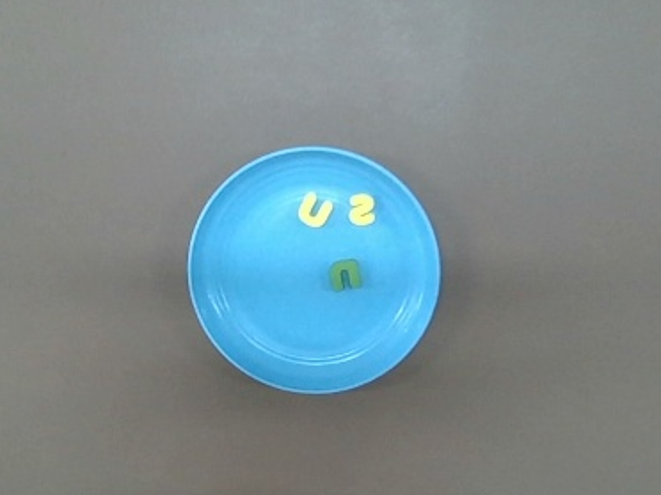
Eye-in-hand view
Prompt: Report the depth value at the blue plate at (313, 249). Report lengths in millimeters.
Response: 557

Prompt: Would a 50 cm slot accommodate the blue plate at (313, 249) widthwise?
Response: Yes.

